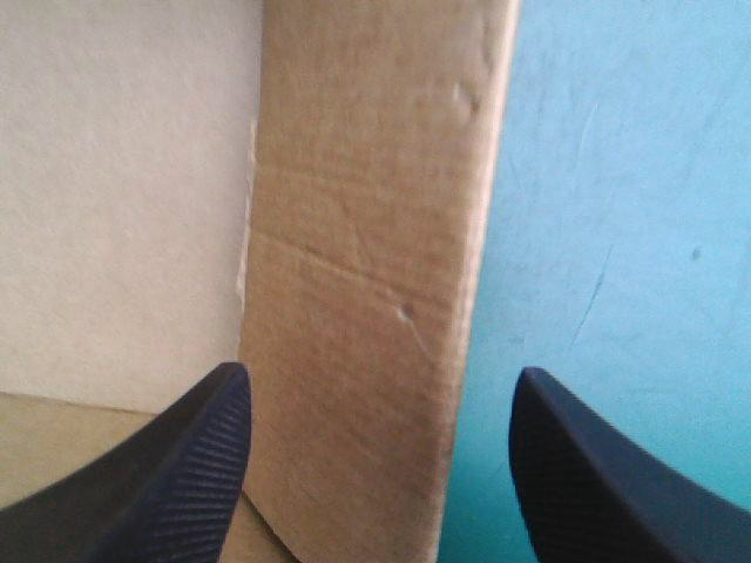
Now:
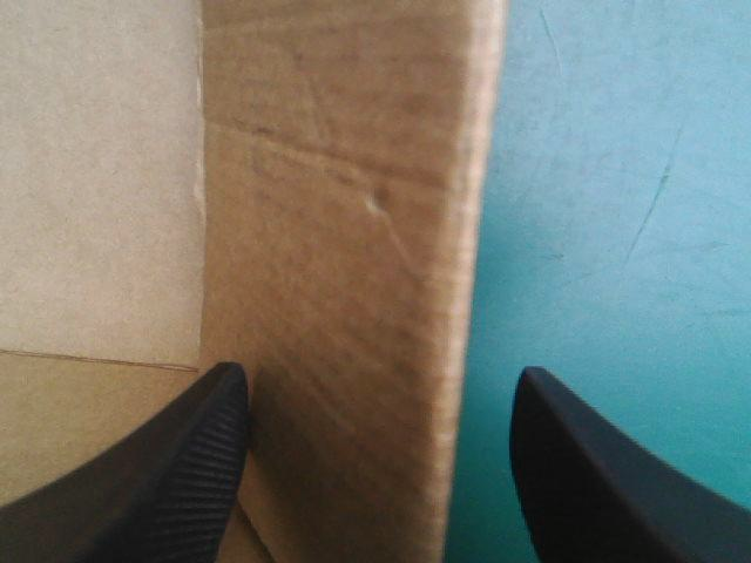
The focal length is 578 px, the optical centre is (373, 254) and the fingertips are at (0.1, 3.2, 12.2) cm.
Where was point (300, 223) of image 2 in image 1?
[342, 319]
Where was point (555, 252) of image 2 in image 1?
[518, 337]
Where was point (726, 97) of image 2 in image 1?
[643, 226]
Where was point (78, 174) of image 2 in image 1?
[148, 260]
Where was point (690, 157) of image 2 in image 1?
[618, 269]
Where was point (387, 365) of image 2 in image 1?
[409, 417]
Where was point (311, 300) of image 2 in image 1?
[349, 373]
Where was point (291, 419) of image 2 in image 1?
[327, 455]
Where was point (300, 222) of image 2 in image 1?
[342, 318]
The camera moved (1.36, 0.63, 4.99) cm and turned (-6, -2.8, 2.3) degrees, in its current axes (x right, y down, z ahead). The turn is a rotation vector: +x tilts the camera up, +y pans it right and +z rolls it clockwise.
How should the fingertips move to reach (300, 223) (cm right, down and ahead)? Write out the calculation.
Match in image 1: (342, 319)
Lens distortion: small
Without the rotation = (342, 319) rotated by (6, 2.8, -2.3) degrees = (372, 259)
Shift in x = 372 − 300 = 72 px
Pixels from centre = 372 − 373 = -1 px
Depth = (focal length × move right − pixels from centre × move ahead) ÷ shift = (578 × 1.36 − (-1) × 4.99) ÷ 72 = (786.08 − (-4.99)) ÷ 72 = 791.07 ÷ 72 = 11.0 cm
Right of the camera = (x − centre x) × depth ÷ focal length = (300 − 373) × 11.0 ÷ 578 = -1.4 cm
Down from the camera = (y − centre y) × depth ÷ focal length = (223 − 254) × 11.0 ÷ 578 = -0.6 cm
From the fingertips = (right, down, depth) − fingertips = (-1.4, -0.6, 11.0) − (0.1, 3.2, 12.2) = (-1.5, -3.8, -1.2) cm
Between the fingers? no
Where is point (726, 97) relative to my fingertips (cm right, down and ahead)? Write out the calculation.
Match in image 1: (643, 226)
Lens distortion: small
Without the rotation = (643, 226) rotated by (6, 2.8, -2.3) degrees = (679, 151)
Shift in y = 151 − 97 = 54 px
Pixels from centre = 151 − 254 = -103 px
Depth = (focal length × move down − pixels from centre × move ahead) ÷ shift = (578 × 0.63 − (-103) × 4.99) ÷ 54 = (364.14 − (-513.97)) ÷ 54 = 878.11 ÷ 54 = 16.3 cm
Right of the camera ≈ 9.8 cm
Down from the camera ≈ -4.4 cm
From the fingertips = (right, down, depth) − fingertips = (9.8, -4.4, 16.3) − (0.1, 3.2, 12.2) = (9.7, -7.6, 4.1) cm
Between the fingers? no
